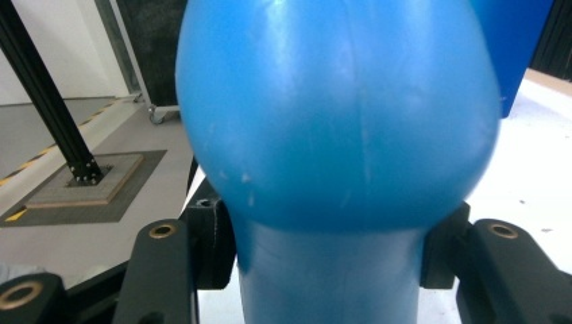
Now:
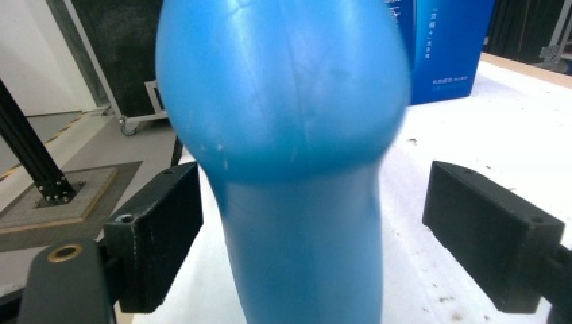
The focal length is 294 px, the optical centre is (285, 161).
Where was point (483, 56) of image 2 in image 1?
[528, 72]
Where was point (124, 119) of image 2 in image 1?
[153, 108]
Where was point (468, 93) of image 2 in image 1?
[506, 115]
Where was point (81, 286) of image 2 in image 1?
on the gripper
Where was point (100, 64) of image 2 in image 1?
[135, 53]
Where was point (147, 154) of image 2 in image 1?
[172, 144]
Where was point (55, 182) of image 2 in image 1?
[86, 164]
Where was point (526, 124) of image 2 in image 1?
[571, 156]
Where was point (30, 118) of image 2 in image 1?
[67, 100]
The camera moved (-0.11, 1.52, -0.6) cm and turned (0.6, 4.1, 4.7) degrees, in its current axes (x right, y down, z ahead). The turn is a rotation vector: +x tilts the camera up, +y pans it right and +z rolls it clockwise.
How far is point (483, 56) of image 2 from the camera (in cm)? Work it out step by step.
Match in image 1: (528, 72)
Lens distortion: small
With the camera's turn undone = (528, 72) rotated by (-0.6, -4.1, -4.7) degrees = (486, 62)
Parallax in y = 62 - 56 = 6 px, too small to triangulate
Depth by eye: about 58.1 cm
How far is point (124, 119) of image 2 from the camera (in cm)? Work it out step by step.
Match in image 1: (153, 108)
Lens distortion: small
With the camera's turn undone = (153, 108) rotated by (-0.6, -4.1, -4.7) degrees = (123, 122)
Parallax in y = 122 - 119 = 3 px, too small to triangulate
Depth by eye: about 191.7 cm
